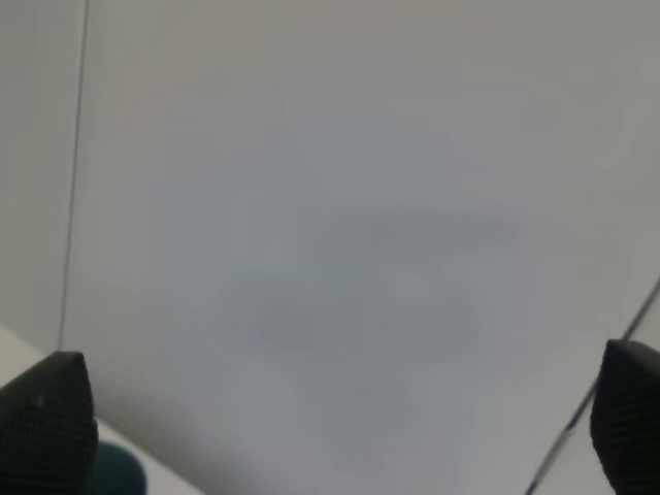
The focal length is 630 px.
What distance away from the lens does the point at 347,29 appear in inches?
14.52

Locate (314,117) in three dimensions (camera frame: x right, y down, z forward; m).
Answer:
(-0.011, -0.082, 0.396)

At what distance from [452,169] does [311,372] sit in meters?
0.185

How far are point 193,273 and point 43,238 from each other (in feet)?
0.533

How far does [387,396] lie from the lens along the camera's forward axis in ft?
1.396

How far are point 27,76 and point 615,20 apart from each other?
42.9cm

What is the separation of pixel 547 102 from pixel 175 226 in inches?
11.14

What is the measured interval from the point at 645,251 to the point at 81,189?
1.352ft

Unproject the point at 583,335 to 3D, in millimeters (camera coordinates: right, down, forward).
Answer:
(139, 49, 350)

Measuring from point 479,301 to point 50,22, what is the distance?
378mm

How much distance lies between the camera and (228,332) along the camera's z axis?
0.484 meters

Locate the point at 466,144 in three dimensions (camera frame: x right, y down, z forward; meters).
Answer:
(0.074, -0.057, 0.347)

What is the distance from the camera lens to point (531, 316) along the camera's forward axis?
1.179 feet

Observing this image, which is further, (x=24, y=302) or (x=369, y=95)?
(x=24, y=302)

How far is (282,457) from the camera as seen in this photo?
49.2cm

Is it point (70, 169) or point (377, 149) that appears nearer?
point (377, 149)

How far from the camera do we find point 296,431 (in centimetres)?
47.7

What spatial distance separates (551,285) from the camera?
0.349 meters

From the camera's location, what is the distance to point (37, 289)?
1.884ft

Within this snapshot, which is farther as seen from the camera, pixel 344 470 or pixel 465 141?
pixel 344 470

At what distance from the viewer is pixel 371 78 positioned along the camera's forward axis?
370 millimetres
